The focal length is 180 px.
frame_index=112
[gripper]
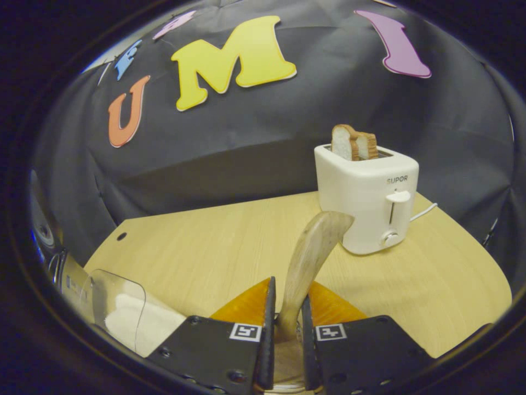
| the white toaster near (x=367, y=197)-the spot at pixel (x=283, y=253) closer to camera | The white toaster near (x=367, y=197). |
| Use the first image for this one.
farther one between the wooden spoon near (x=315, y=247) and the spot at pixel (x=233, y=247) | The spot at pixel (x=233, y=247). |
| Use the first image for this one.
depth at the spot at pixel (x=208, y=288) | 24.3 cm. |
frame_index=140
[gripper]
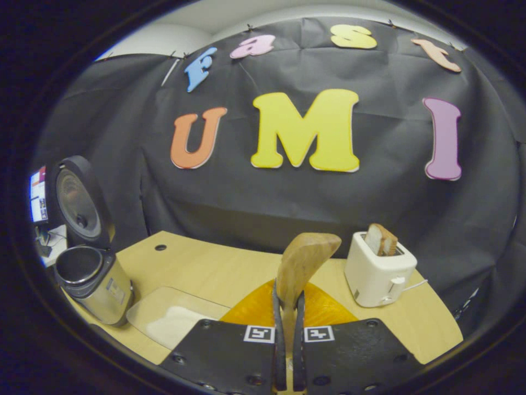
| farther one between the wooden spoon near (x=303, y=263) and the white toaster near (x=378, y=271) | The white toaster. |
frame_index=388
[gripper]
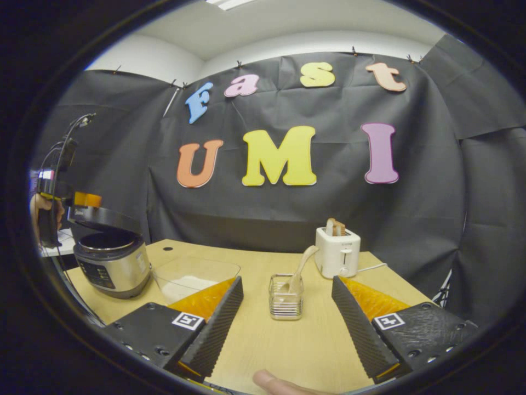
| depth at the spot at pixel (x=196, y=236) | 95.0 cm. |
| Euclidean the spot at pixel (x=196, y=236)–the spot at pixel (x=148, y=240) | 47.9 cm. |
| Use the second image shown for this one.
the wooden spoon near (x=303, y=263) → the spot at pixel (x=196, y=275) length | 49.6 cm. |
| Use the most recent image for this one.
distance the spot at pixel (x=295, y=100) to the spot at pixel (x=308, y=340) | 107.3 cm. |
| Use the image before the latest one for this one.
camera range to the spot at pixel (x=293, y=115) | 54.3 cm. |
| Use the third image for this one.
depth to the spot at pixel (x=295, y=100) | 82.1 cm. |
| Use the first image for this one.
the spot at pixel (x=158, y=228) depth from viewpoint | 48.4 cm. |
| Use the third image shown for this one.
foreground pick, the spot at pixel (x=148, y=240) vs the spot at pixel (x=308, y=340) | The spot at pixel (x=308, y=340). |
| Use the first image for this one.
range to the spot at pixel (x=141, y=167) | 55.5 cm. |
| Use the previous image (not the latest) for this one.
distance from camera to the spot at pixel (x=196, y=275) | 47.6 cm. |
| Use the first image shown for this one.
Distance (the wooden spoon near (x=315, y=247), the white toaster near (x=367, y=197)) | 15.1 cm. |
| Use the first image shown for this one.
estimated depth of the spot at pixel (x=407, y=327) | 9.6 cm. |
